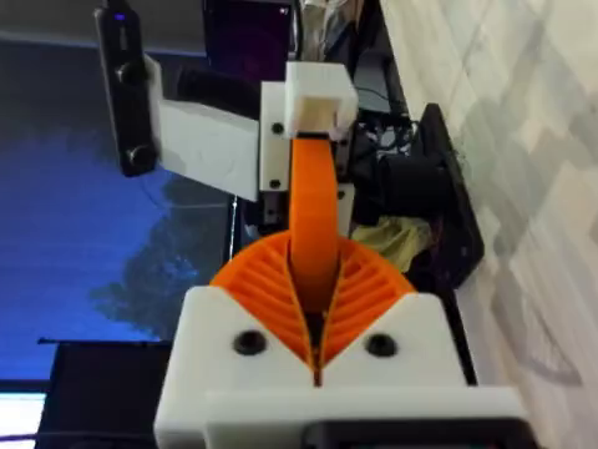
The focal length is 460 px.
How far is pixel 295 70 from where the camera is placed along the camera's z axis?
0.804ft

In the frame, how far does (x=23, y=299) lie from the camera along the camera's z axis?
2.078 m

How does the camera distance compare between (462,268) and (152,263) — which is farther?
(152,263)

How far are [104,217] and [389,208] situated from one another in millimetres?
2142

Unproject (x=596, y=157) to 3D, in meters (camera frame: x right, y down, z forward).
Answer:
(0.175, -0.039, 0.265)

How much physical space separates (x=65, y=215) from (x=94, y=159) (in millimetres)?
349

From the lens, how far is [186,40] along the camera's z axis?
9.380ft

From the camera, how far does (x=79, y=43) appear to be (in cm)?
276.8

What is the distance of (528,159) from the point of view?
1.082 ft

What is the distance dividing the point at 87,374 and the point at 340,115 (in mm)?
1754

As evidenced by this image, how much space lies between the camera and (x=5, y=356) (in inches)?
78.00

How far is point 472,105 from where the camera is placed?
1.374 feet

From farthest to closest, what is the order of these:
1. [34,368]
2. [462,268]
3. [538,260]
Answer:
[34,368] > [462,268] > [538,260]

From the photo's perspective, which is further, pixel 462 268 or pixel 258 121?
pixel 462 268

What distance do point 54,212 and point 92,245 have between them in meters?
0.271

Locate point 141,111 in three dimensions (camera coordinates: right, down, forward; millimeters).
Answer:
(-117, -84, 338)

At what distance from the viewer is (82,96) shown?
2.611 metres

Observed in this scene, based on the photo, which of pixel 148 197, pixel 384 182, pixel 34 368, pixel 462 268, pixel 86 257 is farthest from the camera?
pixel 148 197

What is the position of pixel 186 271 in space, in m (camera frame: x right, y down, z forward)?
(-0.545, 0.226, 2.218)

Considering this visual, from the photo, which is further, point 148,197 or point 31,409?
point 148,197

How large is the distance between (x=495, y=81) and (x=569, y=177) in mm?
132

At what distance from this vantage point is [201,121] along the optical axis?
324 mm

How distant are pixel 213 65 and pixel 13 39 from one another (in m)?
1.722
